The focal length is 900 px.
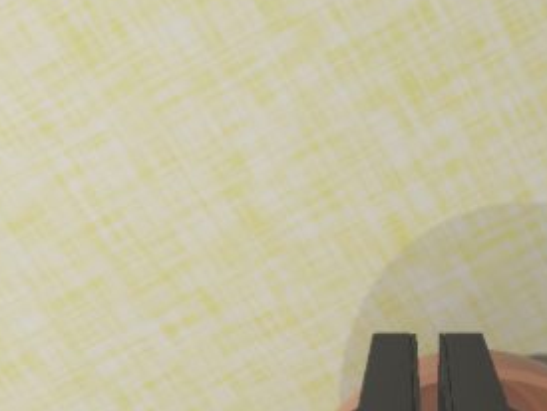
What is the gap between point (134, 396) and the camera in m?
0.29

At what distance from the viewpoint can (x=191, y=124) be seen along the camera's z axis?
0.845 feet

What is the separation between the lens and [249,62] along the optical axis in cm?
25.0

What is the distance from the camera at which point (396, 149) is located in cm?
25.4

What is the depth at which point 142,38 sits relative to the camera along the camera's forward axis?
0.25 meters

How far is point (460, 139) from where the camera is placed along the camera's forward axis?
0.25 meters

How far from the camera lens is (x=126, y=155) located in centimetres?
26.3

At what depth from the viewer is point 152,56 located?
252mm
